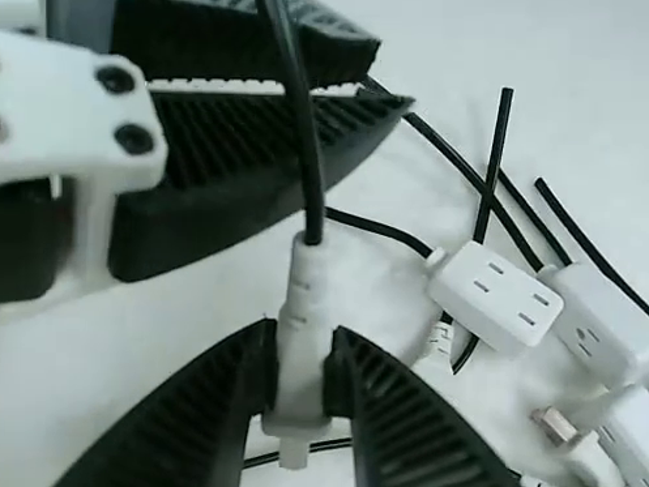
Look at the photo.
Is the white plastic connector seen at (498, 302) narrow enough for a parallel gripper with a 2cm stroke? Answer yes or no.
no

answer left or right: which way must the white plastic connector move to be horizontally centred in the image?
left

